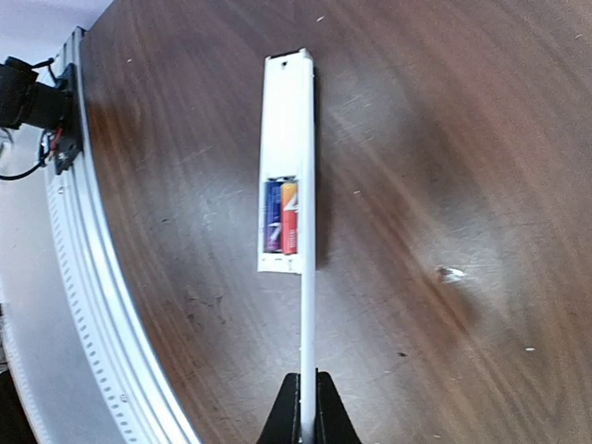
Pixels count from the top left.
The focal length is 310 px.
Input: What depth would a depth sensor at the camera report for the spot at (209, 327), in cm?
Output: 23.1 centimetres
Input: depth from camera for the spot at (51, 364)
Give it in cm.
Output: 33.8 centimetres
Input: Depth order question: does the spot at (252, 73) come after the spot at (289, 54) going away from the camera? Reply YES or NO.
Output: YES
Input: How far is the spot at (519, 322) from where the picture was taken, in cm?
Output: 15.1 centimetres
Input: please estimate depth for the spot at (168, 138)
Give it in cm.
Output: 26.5 centimetres
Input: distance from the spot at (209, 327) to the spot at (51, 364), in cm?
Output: 35.5 centimetres
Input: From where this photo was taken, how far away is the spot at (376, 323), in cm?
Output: 18.5 centimetres
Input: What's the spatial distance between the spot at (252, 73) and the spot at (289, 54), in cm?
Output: 5.0 centimetres
